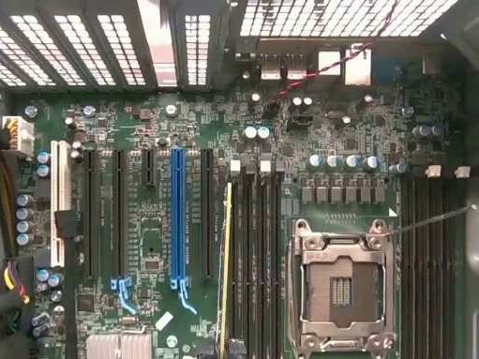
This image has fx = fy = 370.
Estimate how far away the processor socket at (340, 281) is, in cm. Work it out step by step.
True size: about 8.2 cm
Endpoints: (340, 233), (342, 351)
Size in the image = sqrt((342 - 340)^2 + (351 - 233)^2) = 118 px
Depth = focal length * true size / size in the image = 370 * 8.2 / 118 = 25.7 cm
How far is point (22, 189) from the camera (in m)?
0.262
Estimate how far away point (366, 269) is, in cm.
26.1
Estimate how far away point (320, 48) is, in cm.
23.6
